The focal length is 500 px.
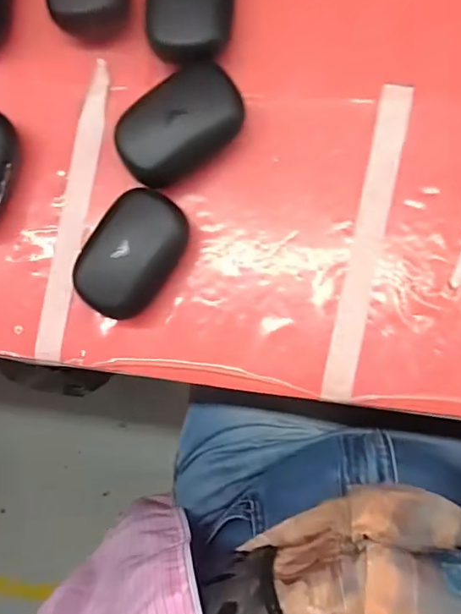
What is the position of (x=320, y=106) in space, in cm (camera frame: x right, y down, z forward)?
(6.0, -13.3, 34.8)

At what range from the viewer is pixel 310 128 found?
348mm

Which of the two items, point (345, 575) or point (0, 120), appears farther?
point (0, 120)

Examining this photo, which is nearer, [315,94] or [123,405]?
[315,94]

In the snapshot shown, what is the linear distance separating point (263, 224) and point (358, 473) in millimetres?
200

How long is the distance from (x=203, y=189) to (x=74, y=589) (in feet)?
0.98

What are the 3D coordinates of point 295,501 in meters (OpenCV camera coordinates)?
(0.050, 0.150, 0.377)

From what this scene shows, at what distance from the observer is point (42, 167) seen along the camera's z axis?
14.48 inches

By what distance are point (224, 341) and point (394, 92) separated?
0.20 m

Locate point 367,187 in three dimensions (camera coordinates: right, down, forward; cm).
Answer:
(9.0, -7.8, 34.0)

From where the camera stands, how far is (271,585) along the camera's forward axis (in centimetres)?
23.3

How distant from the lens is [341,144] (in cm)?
34.5

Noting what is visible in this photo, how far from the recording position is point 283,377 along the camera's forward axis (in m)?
0.34

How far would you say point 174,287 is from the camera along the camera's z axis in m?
0.35

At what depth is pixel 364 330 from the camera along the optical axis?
1.094ft

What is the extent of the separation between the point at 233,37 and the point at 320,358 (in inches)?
8.76

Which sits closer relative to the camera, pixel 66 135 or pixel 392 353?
pixel 392 353

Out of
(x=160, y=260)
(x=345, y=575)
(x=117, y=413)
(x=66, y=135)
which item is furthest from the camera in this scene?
(x=117, y=413)

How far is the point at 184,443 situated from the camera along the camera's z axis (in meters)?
0.49

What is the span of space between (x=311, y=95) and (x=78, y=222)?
0.18m

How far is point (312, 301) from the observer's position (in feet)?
1.11

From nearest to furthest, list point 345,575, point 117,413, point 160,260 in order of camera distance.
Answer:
1. point 345,575
2. point 160,260
3. point 117,413

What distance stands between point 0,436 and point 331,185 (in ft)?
3.46
